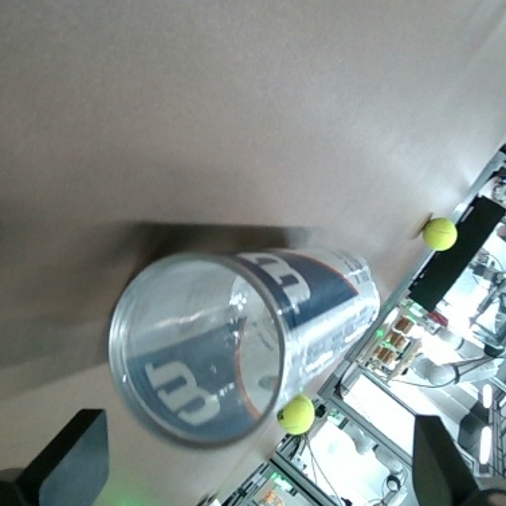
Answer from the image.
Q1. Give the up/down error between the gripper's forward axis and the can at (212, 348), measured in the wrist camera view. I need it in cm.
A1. Up 0.6 cm

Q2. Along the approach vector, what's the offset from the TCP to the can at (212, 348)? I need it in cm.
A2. 8.5 cm

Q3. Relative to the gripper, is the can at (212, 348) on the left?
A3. Yes

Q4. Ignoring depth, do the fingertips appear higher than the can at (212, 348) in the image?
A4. No

